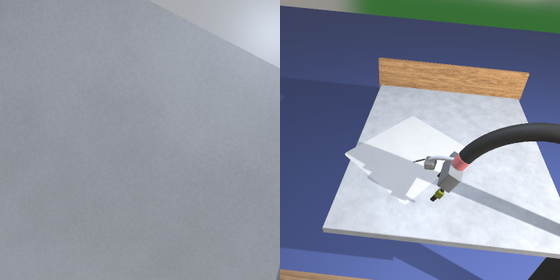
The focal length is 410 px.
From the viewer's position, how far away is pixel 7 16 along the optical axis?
12.0 cm

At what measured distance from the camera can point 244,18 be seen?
0.352 ft

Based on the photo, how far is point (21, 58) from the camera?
121mm

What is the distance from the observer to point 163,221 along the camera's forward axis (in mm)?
122

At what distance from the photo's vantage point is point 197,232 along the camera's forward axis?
121 mm

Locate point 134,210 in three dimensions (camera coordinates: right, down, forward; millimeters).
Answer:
(-2, 21, 123)

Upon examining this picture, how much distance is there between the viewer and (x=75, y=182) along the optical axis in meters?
0.125

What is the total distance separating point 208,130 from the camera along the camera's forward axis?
11.5 cm

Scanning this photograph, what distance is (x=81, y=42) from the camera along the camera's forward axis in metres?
0.117

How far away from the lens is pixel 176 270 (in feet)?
0.407

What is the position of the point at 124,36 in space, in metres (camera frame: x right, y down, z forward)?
(-0.004, -0.028, 0.114)

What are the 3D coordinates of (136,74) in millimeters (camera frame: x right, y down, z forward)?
(-1, -18, 116)
